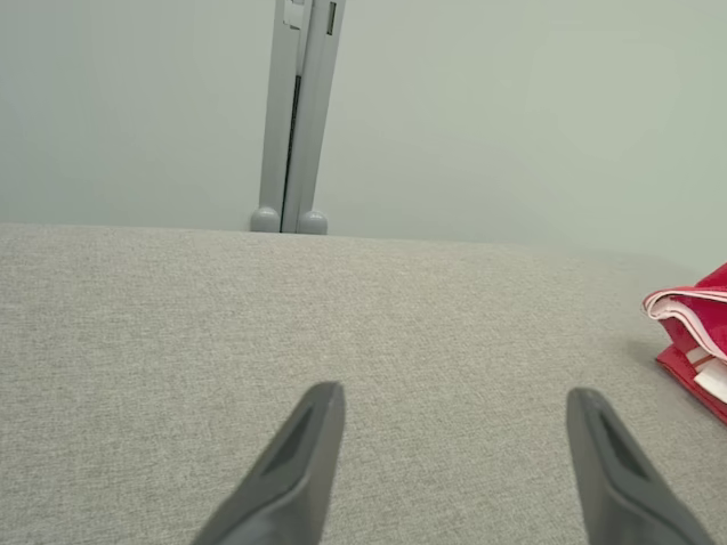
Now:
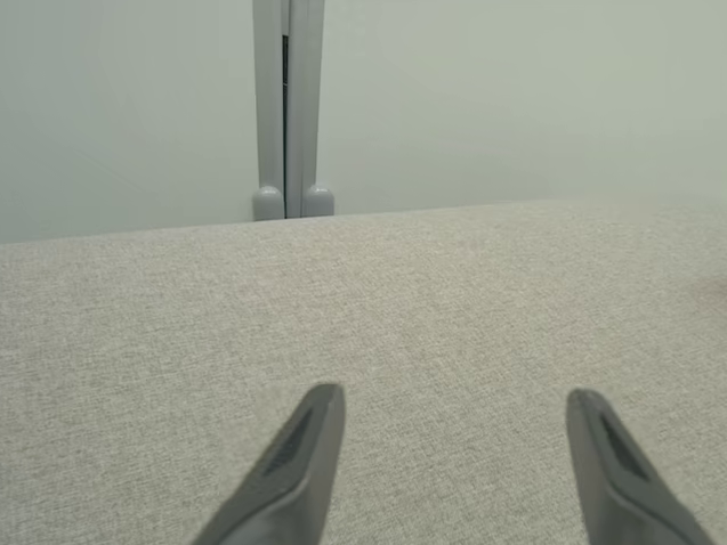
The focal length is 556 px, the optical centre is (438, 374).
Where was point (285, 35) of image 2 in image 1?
[299, 75]
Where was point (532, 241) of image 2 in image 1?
[490, 274]
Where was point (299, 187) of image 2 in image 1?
[296, 211]
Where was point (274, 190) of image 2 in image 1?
[272, 212]
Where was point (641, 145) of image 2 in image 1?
[620, 208]
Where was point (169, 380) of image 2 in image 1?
[146, 344]
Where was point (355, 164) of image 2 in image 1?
[350, 195]
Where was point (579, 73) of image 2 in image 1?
[565, 137]
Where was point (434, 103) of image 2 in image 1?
[429, 148]
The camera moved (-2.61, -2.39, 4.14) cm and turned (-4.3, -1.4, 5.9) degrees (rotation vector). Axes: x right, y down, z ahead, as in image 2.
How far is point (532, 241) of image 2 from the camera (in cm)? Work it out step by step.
Match in image 1: (490, 274)
Lens distortion: small
Corrected for the turn = (490, 274) rotated by (4.3, 1.4, -5.9) degrees = (492, 224)
Parallax in x = 492 - 532 = -40 px
Pixels from centre = 492 - 438 = 54 px
Depth = (focal length * move right - pixels from centre * move ahead) / parallax = (556 * (-2.61) - 54 * 4.14) / (-40) = (-1451.16 - 223.56) / (-40) = -1674.72 / (-40) = 41.9 cm
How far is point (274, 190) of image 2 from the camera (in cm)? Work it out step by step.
Match in image 1: (272, 212)
Lens distortion: small
Corrected for the turn = (272, 212) rotated by (4.3, 1.4, -5.9) degrees = (265, 185)
Parallax in x = 265 - 274 = -9 px, too small to triangulate
Depth ~ 71.5 cm
